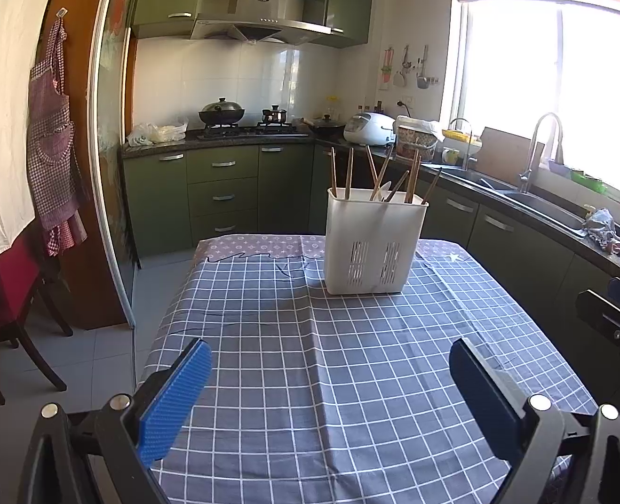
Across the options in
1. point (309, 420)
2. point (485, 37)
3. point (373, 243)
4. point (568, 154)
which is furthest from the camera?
point (485, 37)

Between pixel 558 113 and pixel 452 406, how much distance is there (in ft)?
5.29

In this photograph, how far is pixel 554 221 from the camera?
0.70m

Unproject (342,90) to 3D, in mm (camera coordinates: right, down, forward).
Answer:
(261, -1397, 2215)

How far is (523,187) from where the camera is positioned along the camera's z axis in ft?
3.47

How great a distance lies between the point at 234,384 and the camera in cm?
29.2

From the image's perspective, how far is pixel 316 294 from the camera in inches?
17.89

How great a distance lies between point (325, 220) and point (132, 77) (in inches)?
71.01

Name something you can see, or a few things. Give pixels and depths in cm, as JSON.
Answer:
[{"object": "white plastic utensil holder", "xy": [375, 245], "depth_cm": 41.5}, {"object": "blue checked cloth", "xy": [332, 377], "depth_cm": 31.0}]

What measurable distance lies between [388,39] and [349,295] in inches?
86.59

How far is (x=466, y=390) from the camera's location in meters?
0.08

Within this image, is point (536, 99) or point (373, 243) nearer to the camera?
point (373, 243)

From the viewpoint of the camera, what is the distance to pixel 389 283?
1.489 ft

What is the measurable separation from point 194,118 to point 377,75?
56.86 inches

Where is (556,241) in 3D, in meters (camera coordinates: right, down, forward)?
(0.755, -0.042, 0.653)

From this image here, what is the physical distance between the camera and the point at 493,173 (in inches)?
49.21

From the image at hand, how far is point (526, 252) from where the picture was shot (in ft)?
2.49

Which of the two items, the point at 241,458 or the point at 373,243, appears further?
the point at 373,243
